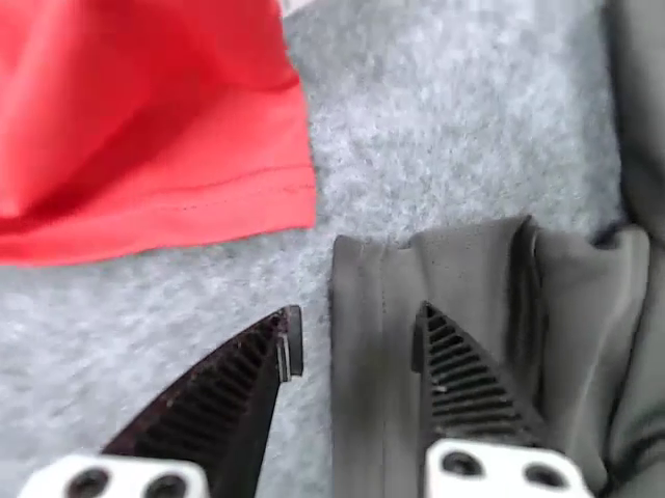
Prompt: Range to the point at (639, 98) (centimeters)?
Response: 15.5 cm.

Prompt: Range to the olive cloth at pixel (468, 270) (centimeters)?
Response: 15.8 cm.

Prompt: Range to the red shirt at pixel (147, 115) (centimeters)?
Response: 12.7 cm.

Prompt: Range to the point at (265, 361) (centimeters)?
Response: 10.7 cm.

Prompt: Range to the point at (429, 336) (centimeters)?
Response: 11.3 cm.

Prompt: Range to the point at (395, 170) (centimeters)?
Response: 14.8 cm.

